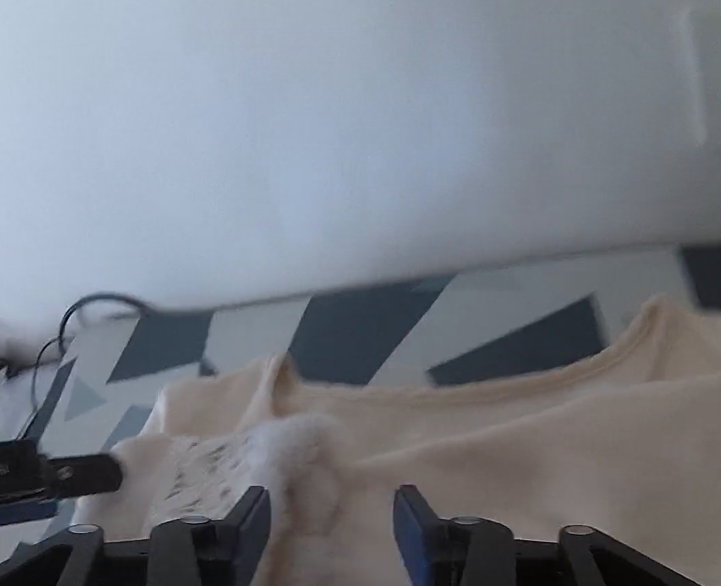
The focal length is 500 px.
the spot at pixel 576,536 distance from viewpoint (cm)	8.3
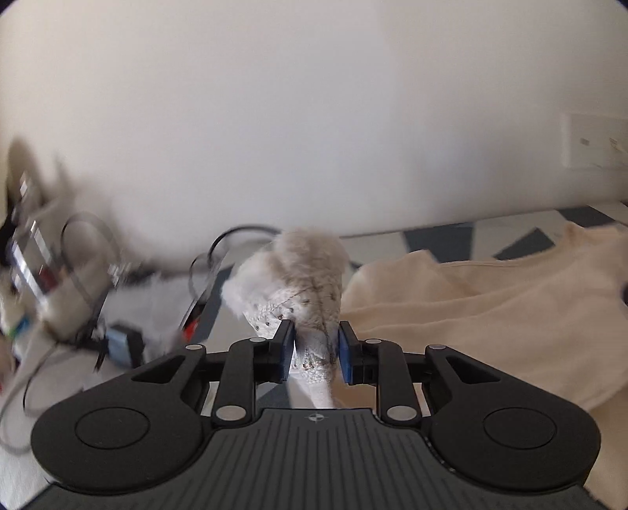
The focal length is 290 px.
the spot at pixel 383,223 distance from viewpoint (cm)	42.2
